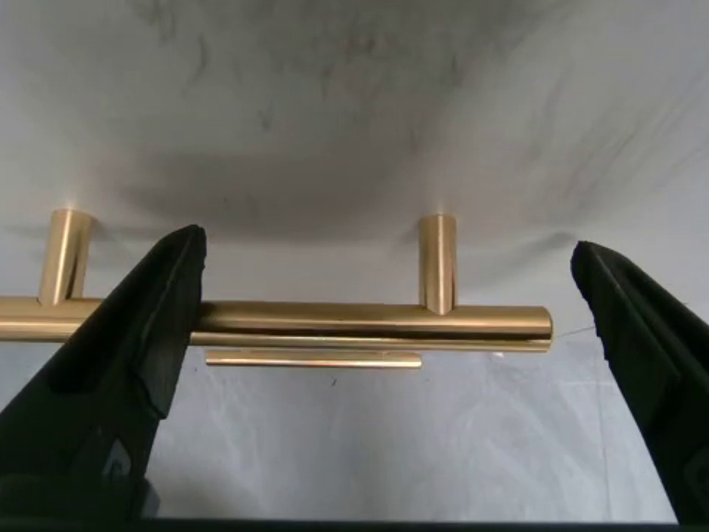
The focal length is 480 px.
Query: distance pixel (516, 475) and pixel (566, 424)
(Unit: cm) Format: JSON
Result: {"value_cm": 7.4}
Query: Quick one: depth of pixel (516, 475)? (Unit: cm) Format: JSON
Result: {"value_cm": 48.2}
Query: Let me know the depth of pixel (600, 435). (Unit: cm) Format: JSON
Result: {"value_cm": 49.3}
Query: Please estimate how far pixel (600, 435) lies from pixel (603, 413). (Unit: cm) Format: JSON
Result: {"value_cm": 2.3}
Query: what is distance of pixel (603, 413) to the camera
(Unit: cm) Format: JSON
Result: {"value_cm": 49.9}
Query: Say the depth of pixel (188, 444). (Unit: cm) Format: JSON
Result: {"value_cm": 48.4}
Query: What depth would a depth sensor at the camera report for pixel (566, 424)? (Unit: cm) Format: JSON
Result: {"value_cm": 49.5}
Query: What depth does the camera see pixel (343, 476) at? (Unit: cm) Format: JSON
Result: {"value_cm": 48.1}
